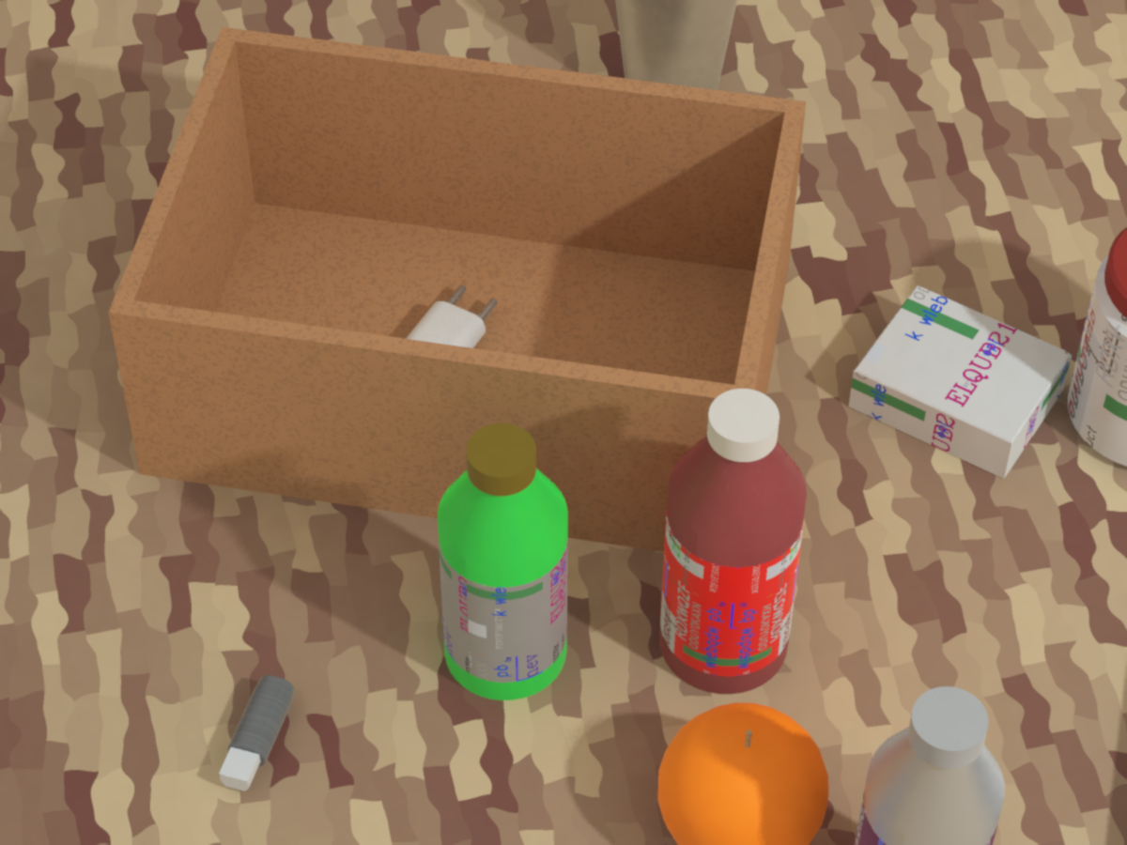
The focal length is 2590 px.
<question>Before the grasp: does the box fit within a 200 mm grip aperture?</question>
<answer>Yes.</answer>
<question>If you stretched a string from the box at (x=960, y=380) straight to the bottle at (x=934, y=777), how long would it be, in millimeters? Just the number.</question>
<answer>321</answer>
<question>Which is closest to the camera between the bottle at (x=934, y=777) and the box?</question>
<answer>bottle</answer>
